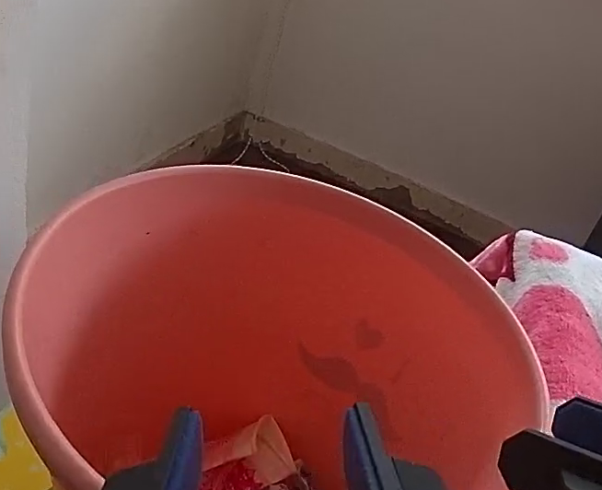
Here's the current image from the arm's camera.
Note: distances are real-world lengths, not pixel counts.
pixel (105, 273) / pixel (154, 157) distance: 98.1cm
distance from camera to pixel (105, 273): 26.3cm
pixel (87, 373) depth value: 26.6cm
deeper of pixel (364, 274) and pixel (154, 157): pixel (154, 157)
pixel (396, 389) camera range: 32.1cm
